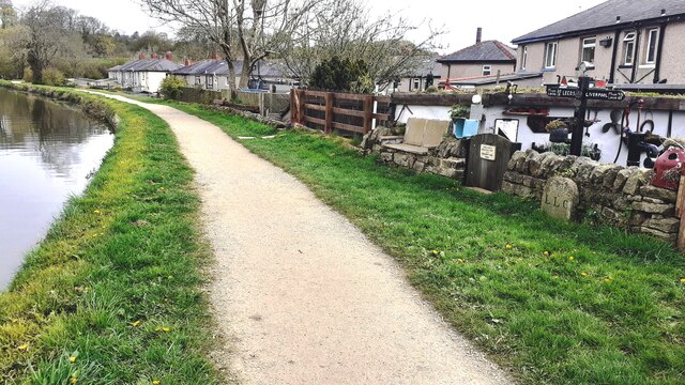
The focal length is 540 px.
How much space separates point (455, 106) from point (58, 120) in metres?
25.6

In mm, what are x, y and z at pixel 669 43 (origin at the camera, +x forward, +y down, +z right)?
(19469, -5348, 11712)

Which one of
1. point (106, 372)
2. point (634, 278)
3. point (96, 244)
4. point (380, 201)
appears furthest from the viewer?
point (380, 201)

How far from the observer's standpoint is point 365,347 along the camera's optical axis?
391 cm

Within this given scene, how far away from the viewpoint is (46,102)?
43312mm

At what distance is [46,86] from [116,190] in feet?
197

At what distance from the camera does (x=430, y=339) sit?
4.06 m

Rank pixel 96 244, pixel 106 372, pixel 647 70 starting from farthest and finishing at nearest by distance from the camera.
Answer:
pixel 647 70, pixel 96 244, pixel 106 372

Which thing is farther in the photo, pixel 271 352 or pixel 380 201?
pixel 380 201

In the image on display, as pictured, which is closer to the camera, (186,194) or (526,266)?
(526,266)

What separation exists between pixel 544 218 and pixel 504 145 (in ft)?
5.73

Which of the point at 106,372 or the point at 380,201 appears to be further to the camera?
the point at 380,201

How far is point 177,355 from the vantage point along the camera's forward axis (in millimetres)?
3619

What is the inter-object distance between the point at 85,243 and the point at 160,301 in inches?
84.7

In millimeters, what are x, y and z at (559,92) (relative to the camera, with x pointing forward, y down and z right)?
(7789, -1434, 3106)

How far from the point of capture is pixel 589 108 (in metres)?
9.40

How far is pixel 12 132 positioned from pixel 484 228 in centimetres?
2320

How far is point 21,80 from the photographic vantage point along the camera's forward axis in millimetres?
74688

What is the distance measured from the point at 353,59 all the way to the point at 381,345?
58.8 ft

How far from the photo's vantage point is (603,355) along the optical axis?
12.2ft

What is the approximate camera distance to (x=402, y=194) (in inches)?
336

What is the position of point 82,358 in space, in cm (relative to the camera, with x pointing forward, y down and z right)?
(349, 107, -167)

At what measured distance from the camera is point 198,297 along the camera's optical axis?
462 centimetres
